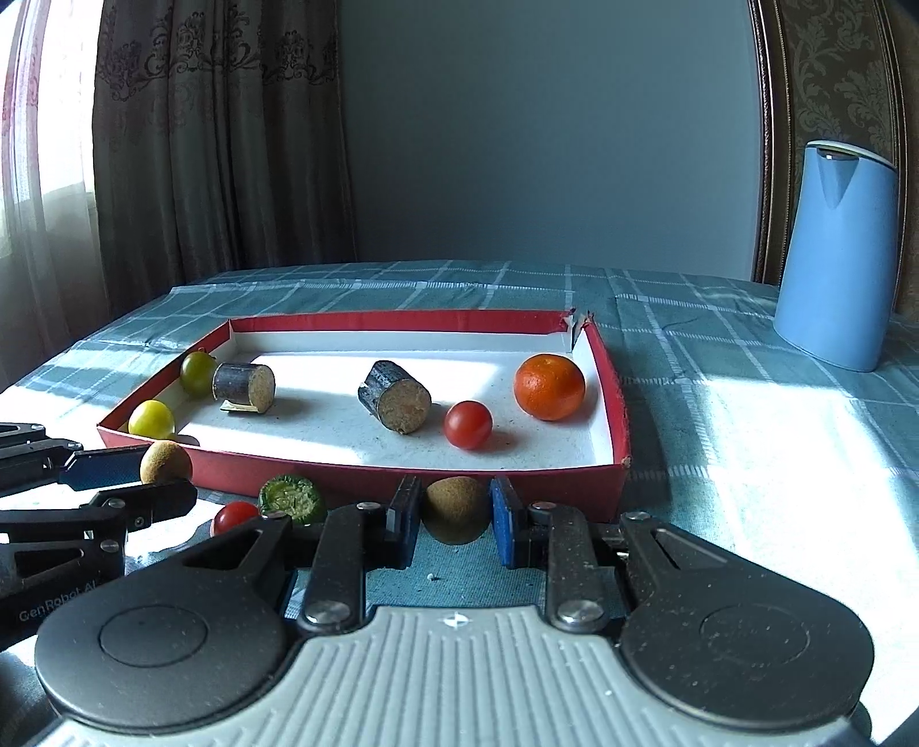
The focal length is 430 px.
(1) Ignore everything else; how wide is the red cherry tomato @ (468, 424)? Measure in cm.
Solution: It's about 2.7 centimeters across.
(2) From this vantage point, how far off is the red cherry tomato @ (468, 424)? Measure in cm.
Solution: Estimated at 23.1 centimeters.
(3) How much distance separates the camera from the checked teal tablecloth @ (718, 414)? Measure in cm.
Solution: Approximately 24.8 centimeters.
